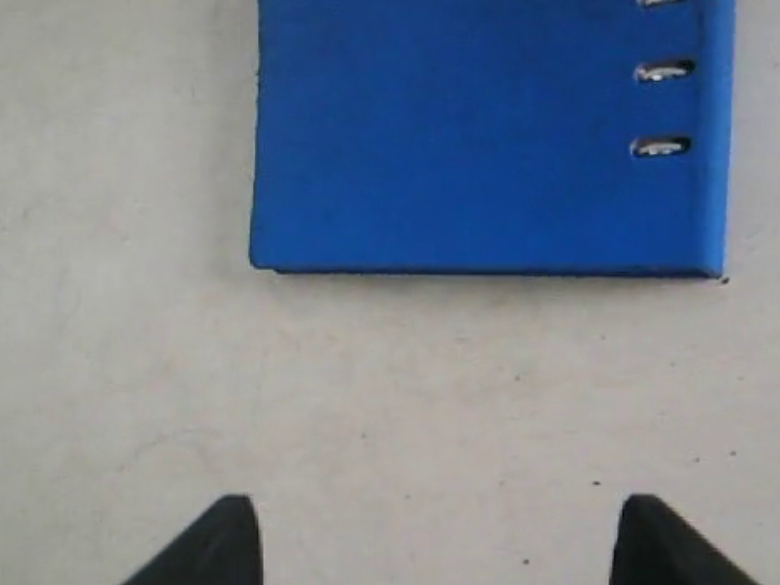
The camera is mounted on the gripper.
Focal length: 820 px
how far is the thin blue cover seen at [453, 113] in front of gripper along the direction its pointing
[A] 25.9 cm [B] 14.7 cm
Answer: B
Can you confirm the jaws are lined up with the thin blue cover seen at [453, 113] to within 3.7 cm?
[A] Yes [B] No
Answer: B
